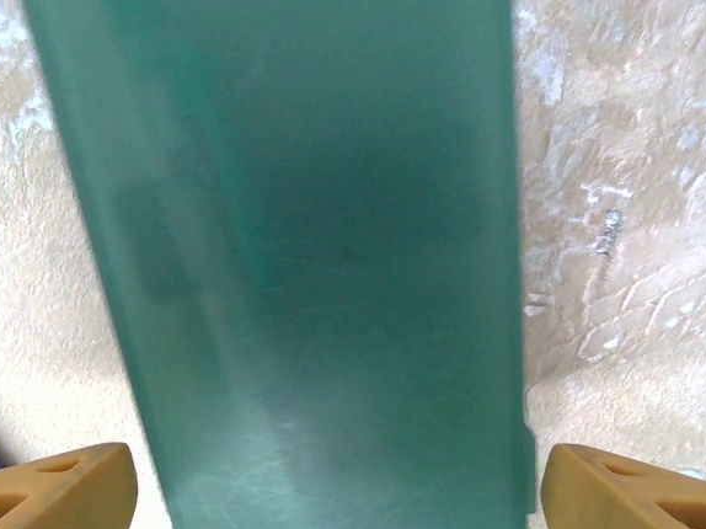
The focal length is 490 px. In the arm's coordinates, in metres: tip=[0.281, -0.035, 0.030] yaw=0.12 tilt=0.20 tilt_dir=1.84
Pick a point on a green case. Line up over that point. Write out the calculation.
Green case: at (315, 309)
Spot straight below the gripper: (341, 415)
Gap right in the image ≈ -0.006 m
Gap up in the image ≈ 0.026 m
Image right, in the arm's axes = (cos(yaw), sin(yaw)) = (cos(0.12), sin(0.12)) = (0.993, 0.120)
Image up, in the arm's axes = (-sin(yaw), cos(yaw)) = (-0.120, 0.993)
Move = gap right × image right + gap up × image up = -0.006 × (0.993, 0.120) + 0.026 × (-0.120, 0.993) = (-0.009, 0.025) m
Goal = tip + move = (0.281, -0.035) + (-0.009, 0.025) = (0.272, -0.010) m
Distance to move = √((-0.009)² + 0.025²) = 0.027 m
Lined up before moving (within 0.02 m)? 0.027 ≥ 0.02, so no
